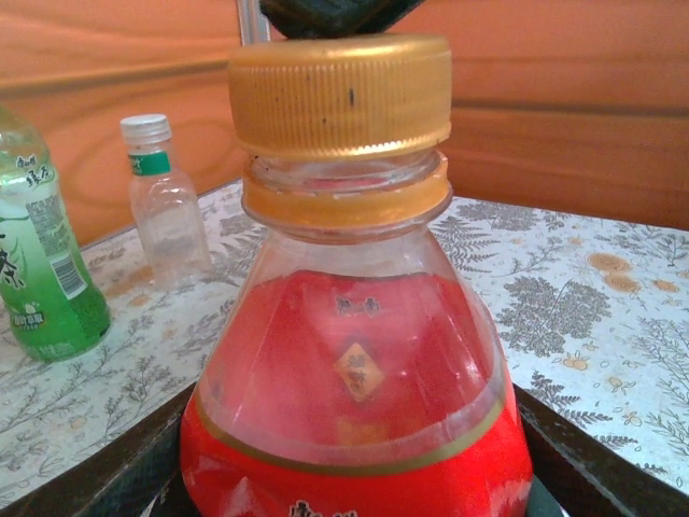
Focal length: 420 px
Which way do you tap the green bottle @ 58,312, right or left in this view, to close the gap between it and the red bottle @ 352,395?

right

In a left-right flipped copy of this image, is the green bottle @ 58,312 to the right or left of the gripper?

right

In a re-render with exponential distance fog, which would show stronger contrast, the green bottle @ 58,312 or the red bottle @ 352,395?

the red bottle

